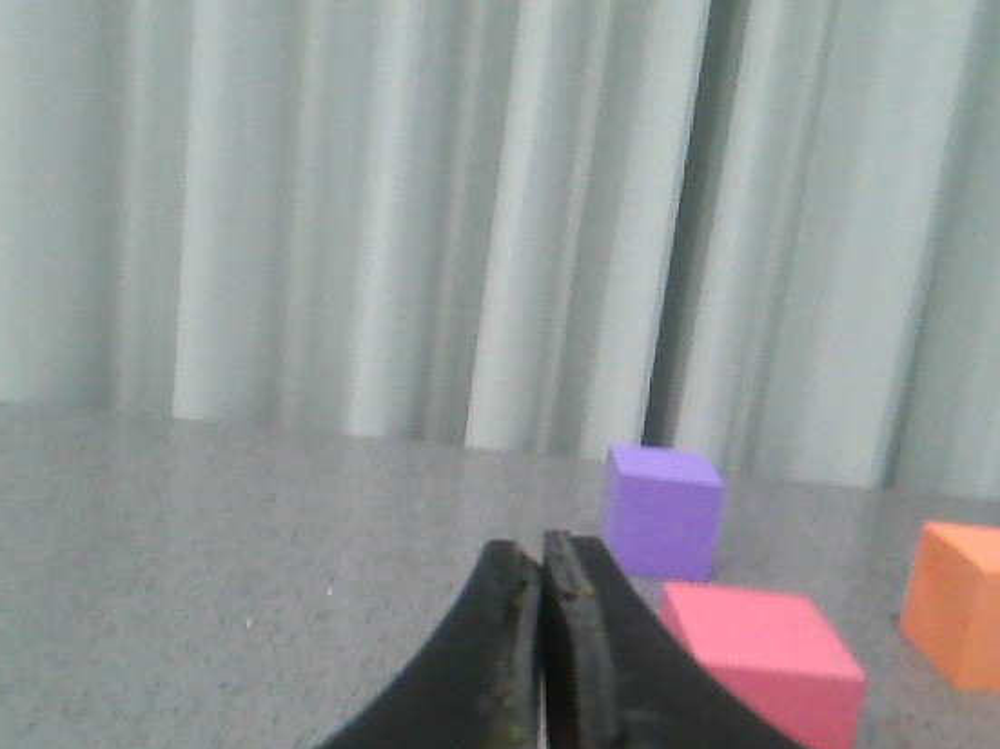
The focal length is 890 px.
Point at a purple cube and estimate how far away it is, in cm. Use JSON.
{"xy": [663, 514], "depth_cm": 50.8}
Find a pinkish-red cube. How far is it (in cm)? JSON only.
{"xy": [768, 666], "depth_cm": 30.3}
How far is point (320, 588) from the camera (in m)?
0.449
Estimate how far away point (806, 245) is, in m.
0.742
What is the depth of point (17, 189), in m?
0.658
